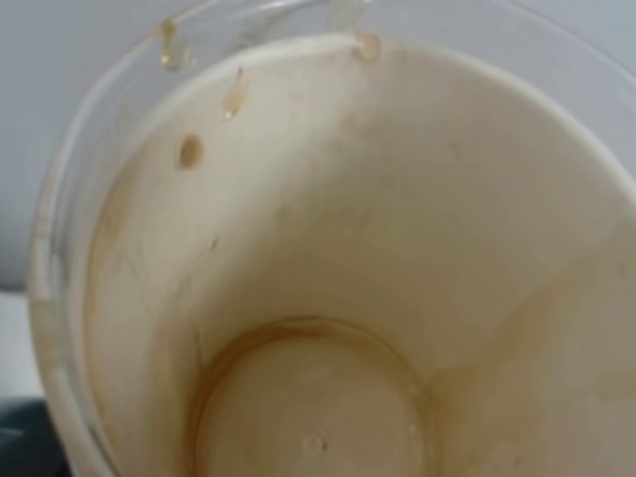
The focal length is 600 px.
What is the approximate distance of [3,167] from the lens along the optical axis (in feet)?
1.025

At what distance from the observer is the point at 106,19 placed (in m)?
0.260
